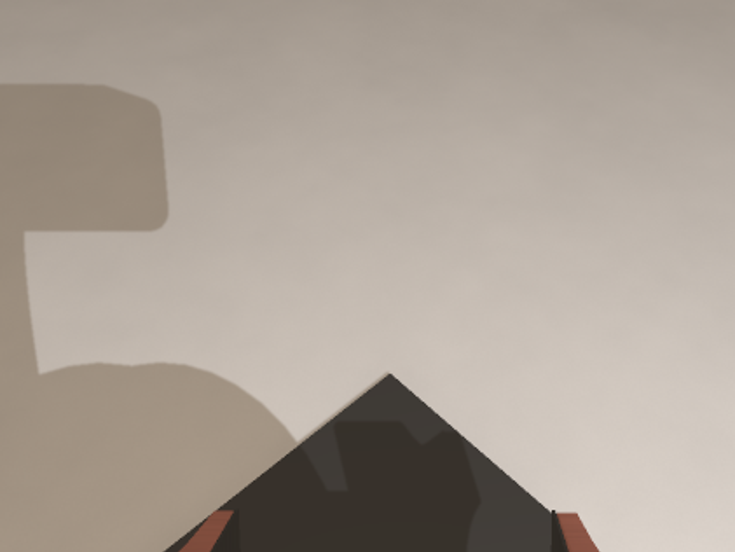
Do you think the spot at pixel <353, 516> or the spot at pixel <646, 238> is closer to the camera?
The spot at pixel <353, 516>.
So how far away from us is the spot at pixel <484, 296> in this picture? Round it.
Roughly 25 centimeters.
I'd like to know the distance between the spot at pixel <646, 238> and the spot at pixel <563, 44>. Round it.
Roughly 16 centimeters.
